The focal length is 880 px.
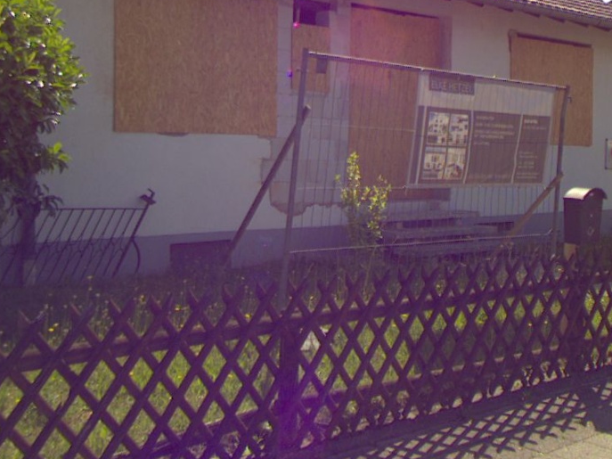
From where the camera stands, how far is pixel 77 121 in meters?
8.49

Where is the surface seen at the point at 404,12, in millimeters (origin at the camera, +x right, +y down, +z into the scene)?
(1342, -2844, 11918)

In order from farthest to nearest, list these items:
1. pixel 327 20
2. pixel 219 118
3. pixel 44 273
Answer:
pixel 327 20 → pixel 219 118 → pixel 44 273

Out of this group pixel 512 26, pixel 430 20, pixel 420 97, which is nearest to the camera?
pixel 420 97

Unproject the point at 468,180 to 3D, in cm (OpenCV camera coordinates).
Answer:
(137, -40, 753)

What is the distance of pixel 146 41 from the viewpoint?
29.3ft

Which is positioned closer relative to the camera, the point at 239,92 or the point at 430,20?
the point at 239,92

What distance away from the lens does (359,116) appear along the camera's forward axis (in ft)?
37.8

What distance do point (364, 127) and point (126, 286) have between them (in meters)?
4.88

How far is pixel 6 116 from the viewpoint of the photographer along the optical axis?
218 inches

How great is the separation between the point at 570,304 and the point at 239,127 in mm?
4024

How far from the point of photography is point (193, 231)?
953cm

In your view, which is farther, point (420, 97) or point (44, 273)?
point (44, 273)

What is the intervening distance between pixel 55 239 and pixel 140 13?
236cm

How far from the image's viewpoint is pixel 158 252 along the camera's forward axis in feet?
30.3

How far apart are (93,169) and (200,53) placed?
177 cm

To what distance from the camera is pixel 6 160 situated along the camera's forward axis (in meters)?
5.77

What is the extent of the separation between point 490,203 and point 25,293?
774cm

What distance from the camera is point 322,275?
8519mm

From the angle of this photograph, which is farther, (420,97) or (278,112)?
(278,112)

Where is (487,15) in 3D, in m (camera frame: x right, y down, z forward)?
(2.62, -2.99, 12.73)

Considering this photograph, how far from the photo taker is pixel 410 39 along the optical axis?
39.5 feet

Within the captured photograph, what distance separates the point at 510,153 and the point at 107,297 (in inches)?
145
